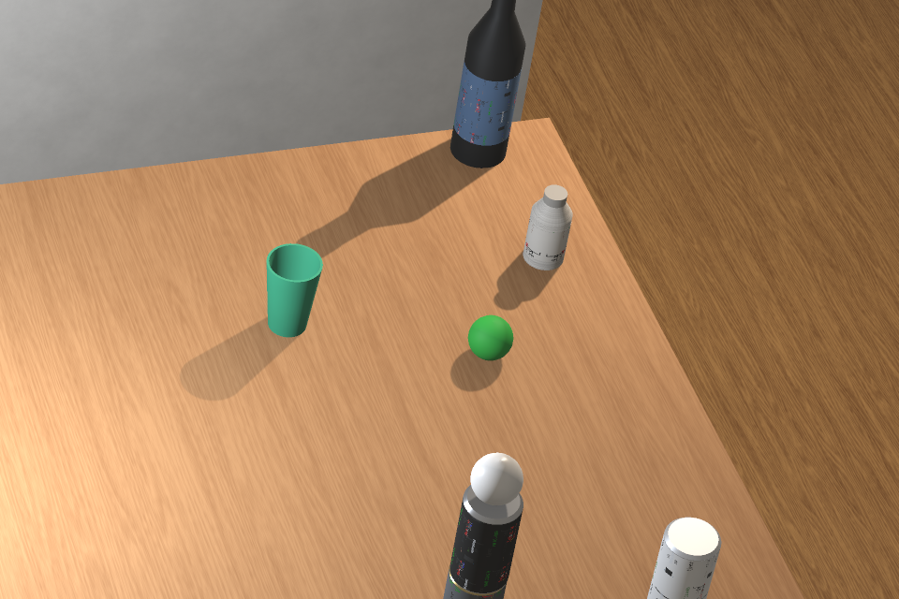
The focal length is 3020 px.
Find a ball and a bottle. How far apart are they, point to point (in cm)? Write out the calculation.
Ball: at (496, 478), depth ≈ 321.0 cm
Bottle: at (548, 229), depth ≈ 385.1 cm
Difference across the image ≈ 29.0 cm
Depth difference = 385.1 − 321.0 = 64.1 cm
Total distance = √(difference across the image² + depth difference²) = √(29.0² + 64.1²) = 70.4 cm
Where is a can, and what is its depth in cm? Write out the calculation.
Position in the image: (685, 560)
Edges: (658, 554), (713, 569)
Apparent size = √((713 − 658)² + (569 − 554)²) = 57 px
True size ≈ 6.5 cm
Distance from the camera = focal length × true size / apparent size = 3020 × 6.5 / 57 = 344.4 cm
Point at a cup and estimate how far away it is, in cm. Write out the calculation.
Position in the image: (291, 287)
Edges: (294, 243), (294, 336)
Apparent size = 336 − 243 = 93 px
True size ≈ 11.6 cm
Distance from the camera = focal length × true size / apparent size = 3020 × 11.6 / 93 = 376.7 cm
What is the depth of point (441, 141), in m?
4.06
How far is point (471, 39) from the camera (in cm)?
391.7
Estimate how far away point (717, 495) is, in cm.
364.3
